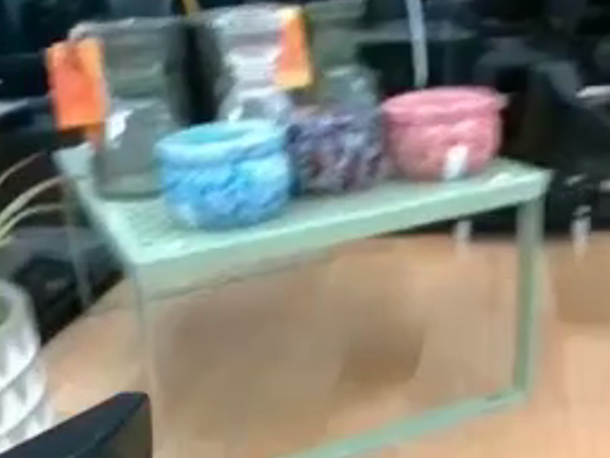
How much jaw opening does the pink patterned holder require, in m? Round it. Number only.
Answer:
0.06
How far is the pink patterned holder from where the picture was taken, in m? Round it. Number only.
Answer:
0.39
